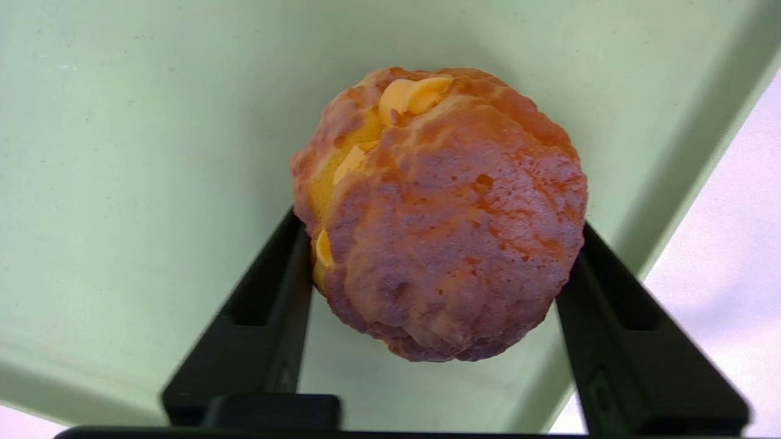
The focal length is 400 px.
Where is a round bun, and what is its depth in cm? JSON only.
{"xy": [440, 196], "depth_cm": 7.4}
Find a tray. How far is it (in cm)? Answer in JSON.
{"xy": [166, 93], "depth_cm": 12.9}
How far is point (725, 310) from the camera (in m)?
0.137
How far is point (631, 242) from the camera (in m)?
0.127
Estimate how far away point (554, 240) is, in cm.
7.8
